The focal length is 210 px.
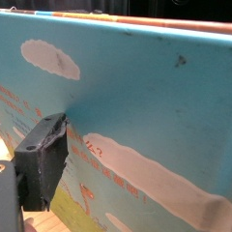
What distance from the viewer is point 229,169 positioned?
6.2 cm

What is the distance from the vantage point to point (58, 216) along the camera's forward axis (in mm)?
271

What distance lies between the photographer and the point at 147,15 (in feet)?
4.837

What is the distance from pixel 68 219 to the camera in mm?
244

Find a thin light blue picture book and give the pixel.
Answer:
[172, 97]

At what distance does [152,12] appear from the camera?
145.3cm

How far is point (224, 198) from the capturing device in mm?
55
